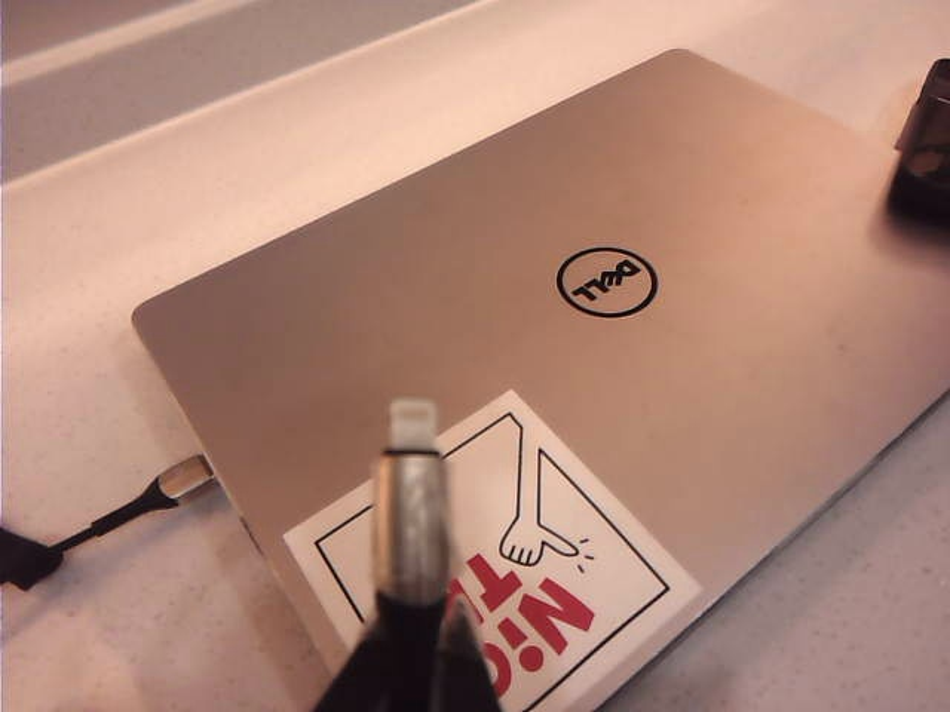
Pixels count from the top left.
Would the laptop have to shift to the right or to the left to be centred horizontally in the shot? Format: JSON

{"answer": "left"}

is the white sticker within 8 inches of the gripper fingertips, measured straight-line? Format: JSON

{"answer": true}

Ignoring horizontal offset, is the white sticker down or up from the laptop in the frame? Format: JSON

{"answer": "down"}

